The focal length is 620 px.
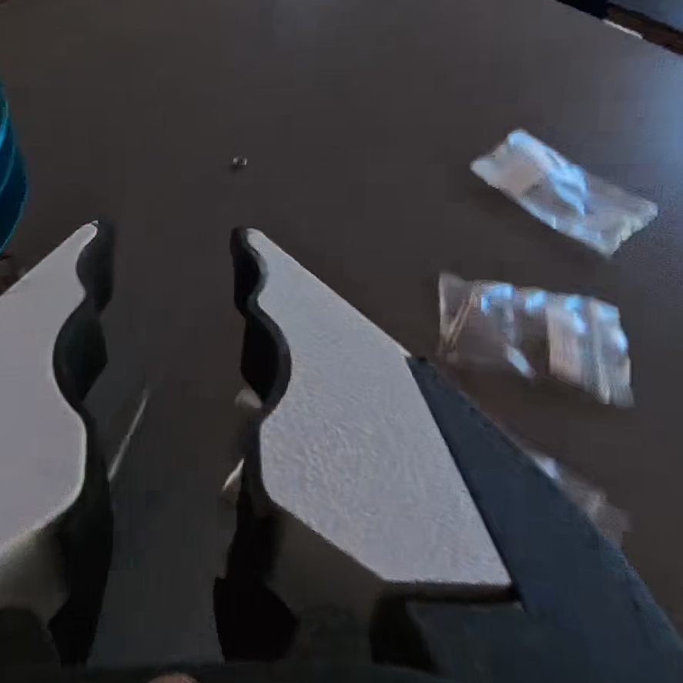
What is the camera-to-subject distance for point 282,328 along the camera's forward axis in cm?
10.1

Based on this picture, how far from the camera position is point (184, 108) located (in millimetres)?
289

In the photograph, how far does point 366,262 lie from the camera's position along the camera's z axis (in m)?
0.253

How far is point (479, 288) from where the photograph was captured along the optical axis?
25.3cm

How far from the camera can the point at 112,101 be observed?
0.284 m

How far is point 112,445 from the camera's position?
19.3 centimetres

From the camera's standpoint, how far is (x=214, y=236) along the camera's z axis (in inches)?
9.74

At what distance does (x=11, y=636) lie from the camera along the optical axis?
56 millimetres

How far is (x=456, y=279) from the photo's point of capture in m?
0.254
